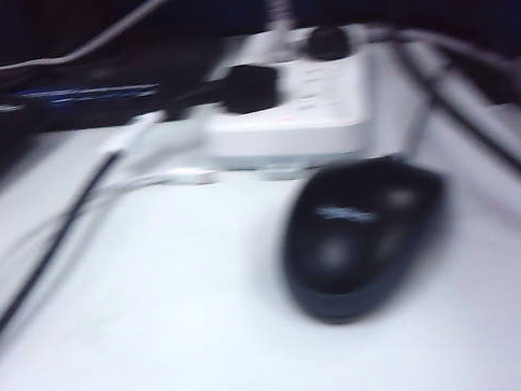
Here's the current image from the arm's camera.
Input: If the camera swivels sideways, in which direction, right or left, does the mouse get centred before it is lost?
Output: Right.
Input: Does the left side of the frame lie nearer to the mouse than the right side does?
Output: No.
